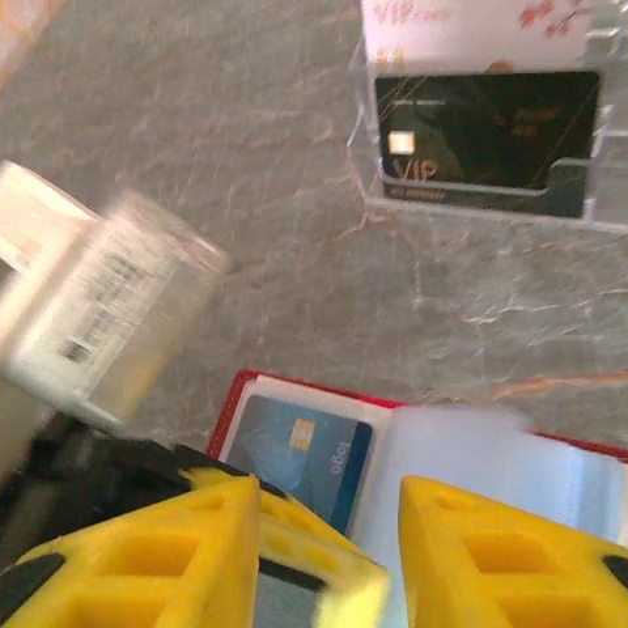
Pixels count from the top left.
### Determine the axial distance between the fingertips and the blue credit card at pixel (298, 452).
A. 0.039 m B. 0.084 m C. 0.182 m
B. 0.084 m

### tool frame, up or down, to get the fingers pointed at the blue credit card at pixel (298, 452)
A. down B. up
A. down

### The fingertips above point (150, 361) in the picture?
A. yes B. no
B. no

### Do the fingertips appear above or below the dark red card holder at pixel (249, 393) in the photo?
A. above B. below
B. below

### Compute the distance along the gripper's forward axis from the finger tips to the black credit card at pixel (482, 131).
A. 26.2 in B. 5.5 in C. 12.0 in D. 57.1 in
B. 5.5 in

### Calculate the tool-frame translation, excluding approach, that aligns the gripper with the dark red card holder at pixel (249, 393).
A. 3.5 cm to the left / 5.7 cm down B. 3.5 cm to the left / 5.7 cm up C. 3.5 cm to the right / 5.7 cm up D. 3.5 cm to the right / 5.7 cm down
A. 3.5 cm to the left / 5.7 cm down

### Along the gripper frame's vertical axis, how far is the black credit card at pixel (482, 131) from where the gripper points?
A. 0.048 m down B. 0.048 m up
B. 0.048 m up

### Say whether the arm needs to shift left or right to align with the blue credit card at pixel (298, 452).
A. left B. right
A. left

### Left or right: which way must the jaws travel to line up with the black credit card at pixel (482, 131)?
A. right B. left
A. right

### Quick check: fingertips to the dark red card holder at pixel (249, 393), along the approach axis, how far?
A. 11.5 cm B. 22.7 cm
A. 11.5 cm

